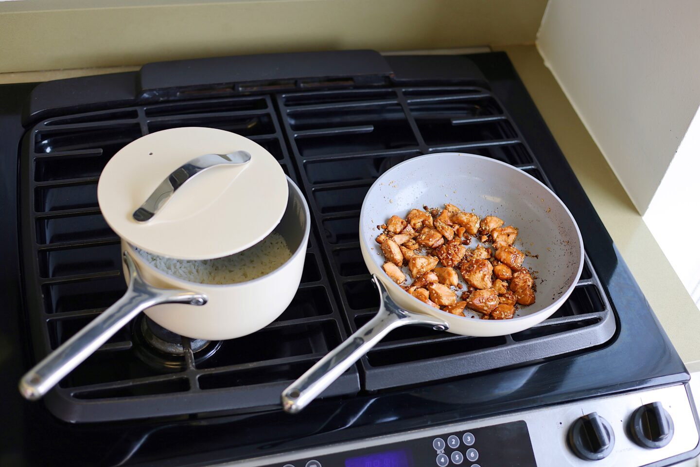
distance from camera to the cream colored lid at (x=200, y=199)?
About 1028 millimetres

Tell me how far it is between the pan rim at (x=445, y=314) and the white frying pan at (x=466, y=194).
About 260 millimetres

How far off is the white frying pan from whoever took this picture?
About 1284 millimetres

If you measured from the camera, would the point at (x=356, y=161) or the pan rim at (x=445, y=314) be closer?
The pan rim at (x=445, y=314)

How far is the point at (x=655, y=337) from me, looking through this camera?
About 1173 millimetres

